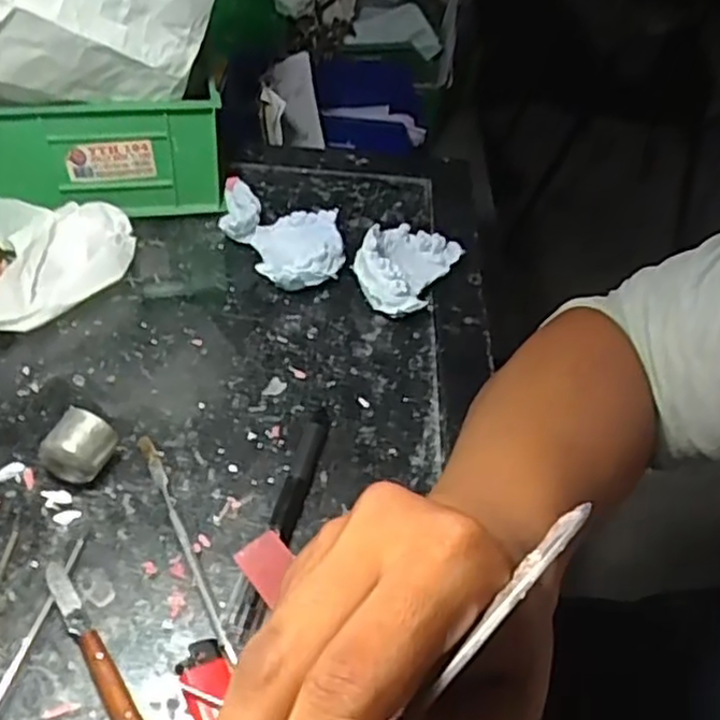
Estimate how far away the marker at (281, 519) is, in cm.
37.7
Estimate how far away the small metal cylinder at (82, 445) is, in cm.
38.5
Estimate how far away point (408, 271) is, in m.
0.478
